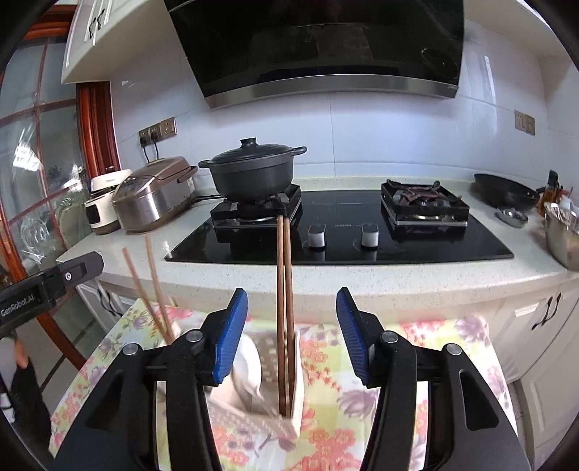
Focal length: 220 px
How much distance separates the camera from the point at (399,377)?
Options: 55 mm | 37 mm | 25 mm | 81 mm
55 mm
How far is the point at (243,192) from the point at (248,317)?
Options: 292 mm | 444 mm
292 mm
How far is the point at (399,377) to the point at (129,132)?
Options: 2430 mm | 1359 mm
1359 mm
